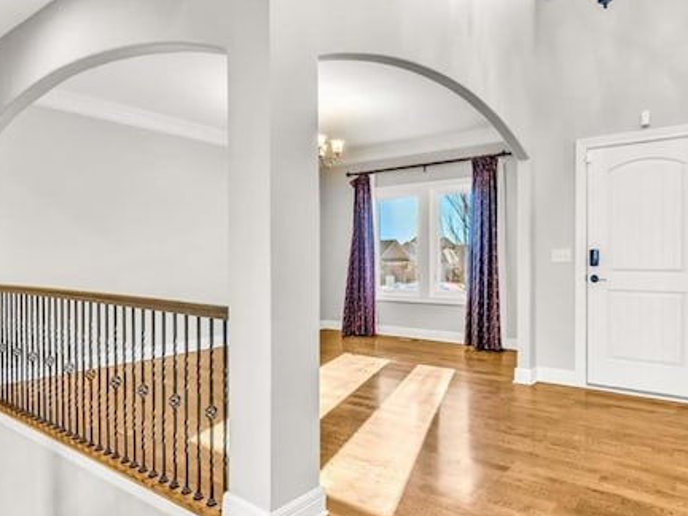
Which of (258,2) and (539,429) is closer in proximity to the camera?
(258,2)

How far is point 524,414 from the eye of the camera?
11.1 ft

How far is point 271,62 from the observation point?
2.04 metres

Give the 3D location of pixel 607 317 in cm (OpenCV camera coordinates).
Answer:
(215, 49, 380)

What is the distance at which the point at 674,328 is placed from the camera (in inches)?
137

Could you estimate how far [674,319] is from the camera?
11.4 feet

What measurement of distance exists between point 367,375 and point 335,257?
10.5ft

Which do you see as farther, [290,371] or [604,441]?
[604,441]

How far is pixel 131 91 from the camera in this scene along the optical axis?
5154mm

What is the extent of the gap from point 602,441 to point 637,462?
303 mm

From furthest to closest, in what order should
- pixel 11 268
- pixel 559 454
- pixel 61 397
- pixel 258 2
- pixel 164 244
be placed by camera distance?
1. pixel 164 244
2. pixel 11 268
3. pixel 61 397
4. pixel 559 454
5. pixel 258 2

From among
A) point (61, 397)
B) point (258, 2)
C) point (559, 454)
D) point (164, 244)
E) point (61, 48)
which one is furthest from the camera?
point (164, 244)

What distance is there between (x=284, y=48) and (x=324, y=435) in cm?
230

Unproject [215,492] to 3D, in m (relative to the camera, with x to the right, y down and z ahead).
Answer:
(-0.63, 1.18, 2.63)

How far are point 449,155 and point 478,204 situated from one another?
87cm

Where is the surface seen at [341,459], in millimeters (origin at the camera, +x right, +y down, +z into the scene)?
(0, 1128, 2832)

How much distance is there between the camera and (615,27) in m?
3.72

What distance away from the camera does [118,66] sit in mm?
4490

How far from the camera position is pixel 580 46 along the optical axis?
3.90 meters

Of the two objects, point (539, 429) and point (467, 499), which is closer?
point (467, 499)

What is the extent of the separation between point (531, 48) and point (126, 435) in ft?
13.7

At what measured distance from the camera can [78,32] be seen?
327 cm

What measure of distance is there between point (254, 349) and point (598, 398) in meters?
2.89
